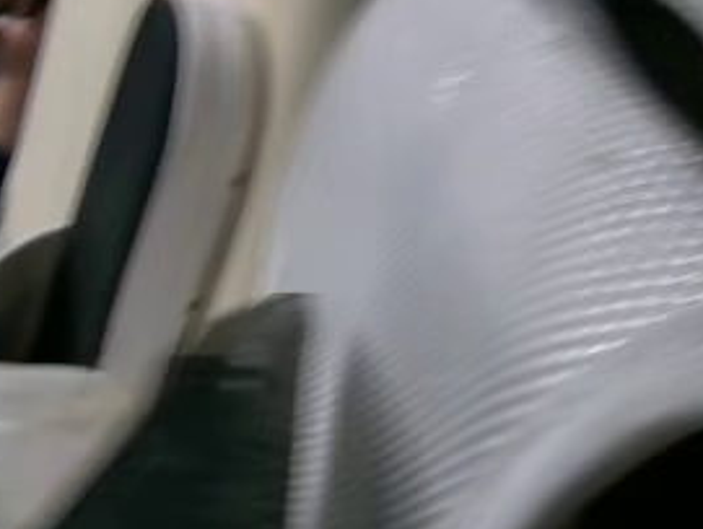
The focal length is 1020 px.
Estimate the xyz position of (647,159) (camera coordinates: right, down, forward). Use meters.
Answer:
(0.021, -0.008, 0.073)

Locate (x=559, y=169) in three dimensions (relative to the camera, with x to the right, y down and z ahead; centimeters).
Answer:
(1.6, -0.7, 7.9)

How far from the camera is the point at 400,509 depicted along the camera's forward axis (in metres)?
0.080

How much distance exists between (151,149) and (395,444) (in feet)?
0.761

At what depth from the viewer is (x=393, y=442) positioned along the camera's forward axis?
0.085 meters

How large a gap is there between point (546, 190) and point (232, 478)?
0.106 ft

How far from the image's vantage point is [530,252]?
0.254 feet

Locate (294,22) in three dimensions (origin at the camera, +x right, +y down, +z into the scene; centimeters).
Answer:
(-1.5, -6.8, 28.6)

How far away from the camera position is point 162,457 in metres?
0.068

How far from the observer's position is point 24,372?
32.2 centimetres

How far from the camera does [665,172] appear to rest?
7.1 centimetres

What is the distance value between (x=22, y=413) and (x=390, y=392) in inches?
10.29

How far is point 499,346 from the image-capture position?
76mm

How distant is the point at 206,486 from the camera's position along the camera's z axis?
0.066m

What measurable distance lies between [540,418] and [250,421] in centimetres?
2.0

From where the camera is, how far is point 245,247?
30.0 cm
